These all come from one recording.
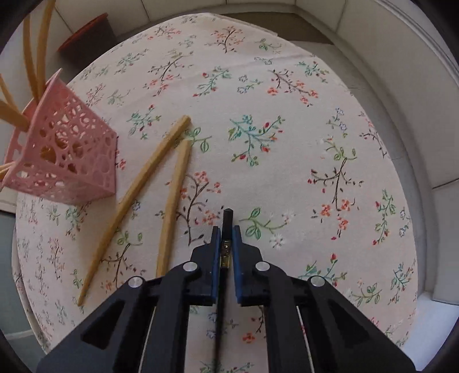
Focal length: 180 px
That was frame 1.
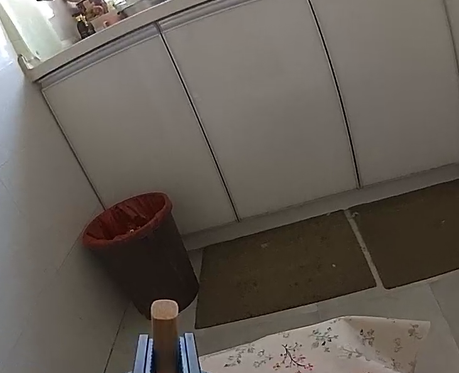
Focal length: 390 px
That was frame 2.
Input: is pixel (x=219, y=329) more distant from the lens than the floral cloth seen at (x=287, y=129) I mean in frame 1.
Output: no
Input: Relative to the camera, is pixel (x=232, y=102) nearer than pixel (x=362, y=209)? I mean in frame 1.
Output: no
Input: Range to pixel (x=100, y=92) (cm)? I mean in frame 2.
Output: 105.6 cm
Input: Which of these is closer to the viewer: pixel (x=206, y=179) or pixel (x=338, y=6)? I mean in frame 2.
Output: pixel (x=338, y=6)
